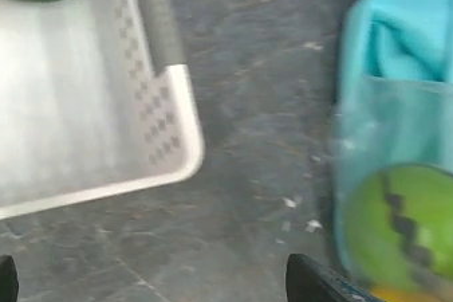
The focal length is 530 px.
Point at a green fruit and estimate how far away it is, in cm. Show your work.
Position in the image: (414, 219)
Opposite edges: (414, 164), (414, 289)
Size in the image = 289 − 164 = 125 px
Real size ≈ 7.9 cm
Distance from the camera = focal length × real size ÷ size in the image = 530 × 7.9 ÷ 125 = 33.5 cm
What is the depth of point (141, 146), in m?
0.363
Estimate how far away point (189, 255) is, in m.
0.370
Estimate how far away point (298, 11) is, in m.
0.415
